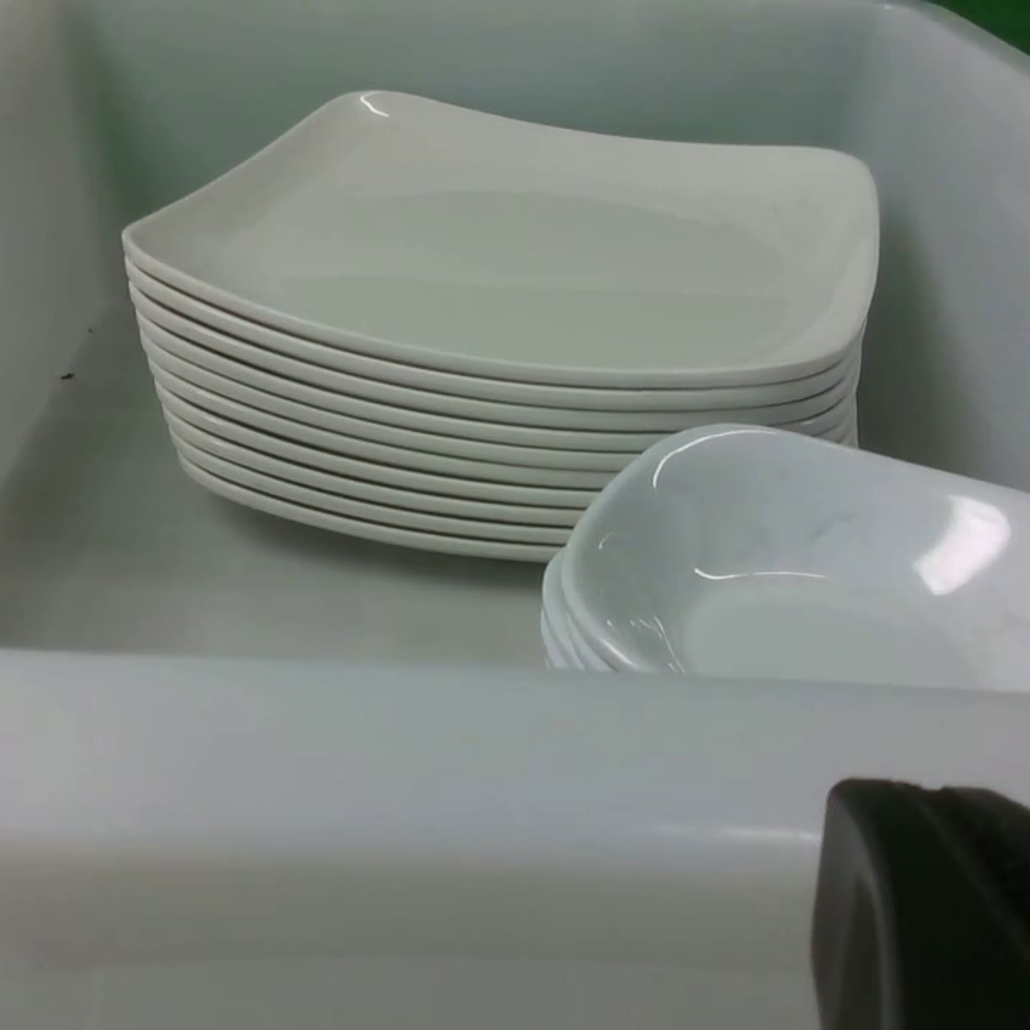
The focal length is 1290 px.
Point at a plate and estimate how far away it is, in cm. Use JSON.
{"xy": [445, 238], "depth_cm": 50.2}
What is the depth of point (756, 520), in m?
0.342
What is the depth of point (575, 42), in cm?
57.5
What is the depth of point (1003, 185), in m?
0.454
